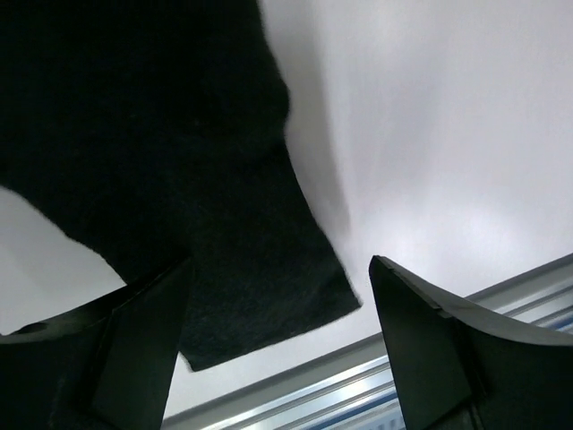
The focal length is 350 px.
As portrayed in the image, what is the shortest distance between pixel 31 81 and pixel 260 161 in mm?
74

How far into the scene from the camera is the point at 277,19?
0.362 ft

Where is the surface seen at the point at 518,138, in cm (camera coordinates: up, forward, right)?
(3.9, 16.8, 11.2)

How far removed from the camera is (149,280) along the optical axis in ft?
0.356

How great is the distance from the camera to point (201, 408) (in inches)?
8.57

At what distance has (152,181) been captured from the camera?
124mm

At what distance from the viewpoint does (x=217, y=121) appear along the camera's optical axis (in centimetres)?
11.8

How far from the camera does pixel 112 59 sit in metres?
0.102

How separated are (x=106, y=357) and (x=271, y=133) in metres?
0.087

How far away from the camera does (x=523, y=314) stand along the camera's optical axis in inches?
10.53

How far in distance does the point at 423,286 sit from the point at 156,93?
0.102m

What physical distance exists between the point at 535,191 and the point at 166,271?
19.8 centimetres

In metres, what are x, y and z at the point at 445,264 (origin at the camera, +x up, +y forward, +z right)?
(-0.028, 0.206, 0.094)

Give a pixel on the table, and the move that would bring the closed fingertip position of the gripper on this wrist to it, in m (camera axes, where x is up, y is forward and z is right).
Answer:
[430,134], offset (0.056, 0.003, 0.064)

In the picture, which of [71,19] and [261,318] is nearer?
[71,19]

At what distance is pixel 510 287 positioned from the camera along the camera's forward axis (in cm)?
24.4

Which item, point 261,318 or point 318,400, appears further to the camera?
point 318,400
